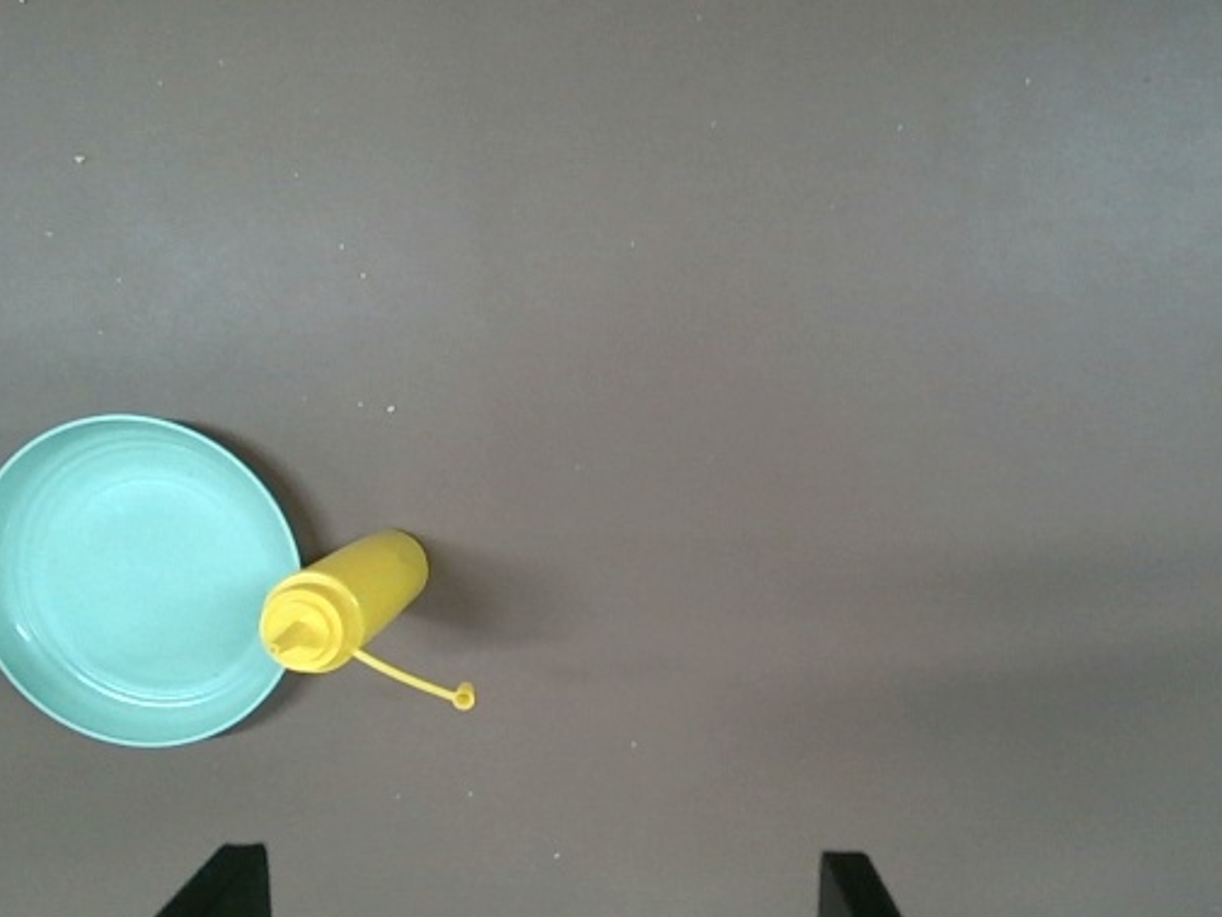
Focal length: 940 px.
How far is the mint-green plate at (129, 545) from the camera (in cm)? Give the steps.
Real size ≈ 19.8 cm
Edge pixels: (104, 738), (155, 418)
Size in the image = √((155 - 104)² + (738 - 418)²) = 324 px
Depth = focal length × real size / size in the image = 940 × 19.8 / 324 = 57.4 cm
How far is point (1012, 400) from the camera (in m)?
0.536
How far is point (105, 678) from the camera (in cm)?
57.1
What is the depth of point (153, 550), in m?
0.559
